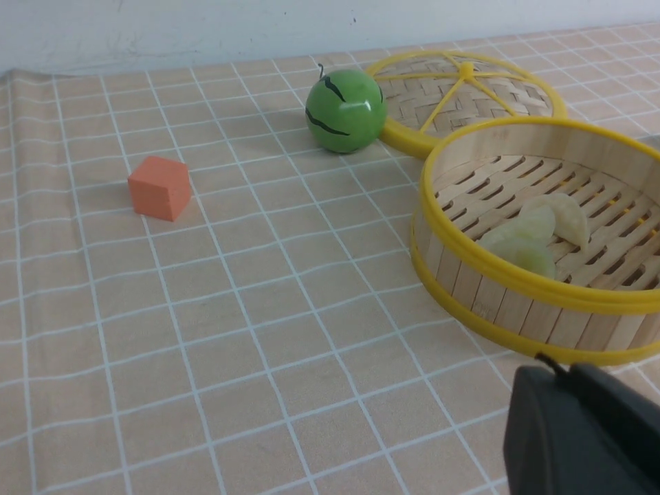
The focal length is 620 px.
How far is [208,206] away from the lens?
528mm

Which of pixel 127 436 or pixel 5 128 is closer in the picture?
pixel 127 436

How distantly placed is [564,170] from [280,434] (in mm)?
342

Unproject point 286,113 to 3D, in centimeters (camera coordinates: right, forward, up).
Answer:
(-4.6, 65.7, 14.1)

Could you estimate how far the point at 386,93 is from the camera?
25.55 inches

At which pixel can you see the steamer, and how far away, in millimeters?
(561,293), 388 millimeters

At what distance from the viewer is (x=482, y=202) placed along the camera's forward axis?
0.515 meters

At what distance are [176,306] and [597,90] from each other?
57.8cm

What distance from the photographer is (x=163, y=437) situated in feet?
1.194

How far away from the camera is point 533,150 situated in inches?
21.85

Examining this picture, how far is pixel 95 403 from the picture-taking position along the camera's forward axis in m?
0.377

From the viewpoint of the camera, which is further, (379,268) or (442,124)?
(442,124)

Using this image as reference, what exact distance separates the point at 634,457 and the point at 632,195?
48.3cm

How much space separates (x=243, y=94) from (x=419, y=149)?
21.2cm

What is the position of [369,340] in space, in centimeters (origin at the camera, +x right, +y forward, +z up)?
(2.8, 43.4, -6.5)

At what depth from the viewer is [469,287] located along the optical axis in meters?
0.426

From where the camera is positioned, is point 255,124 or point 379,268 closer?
point 379,268

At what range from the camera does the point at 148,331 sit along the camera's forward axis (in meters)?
0.422
